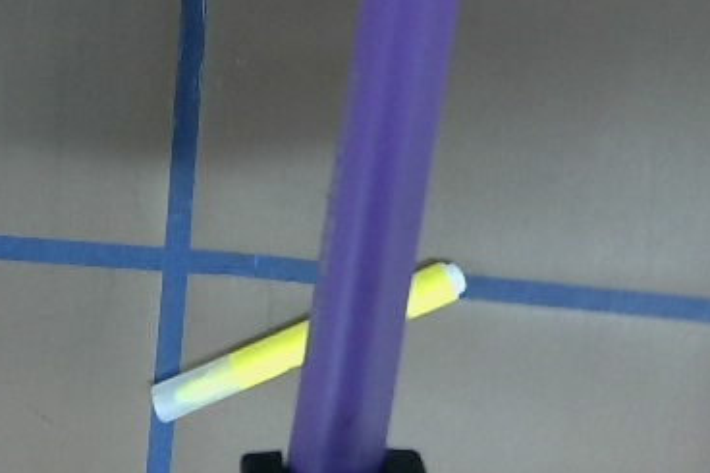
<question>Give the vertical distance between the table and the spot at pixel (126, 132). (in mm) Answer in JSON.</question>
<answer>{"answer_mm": 0}</answer>
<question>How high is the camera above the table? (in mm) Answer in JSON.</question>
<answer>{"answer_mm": 353}</answer>
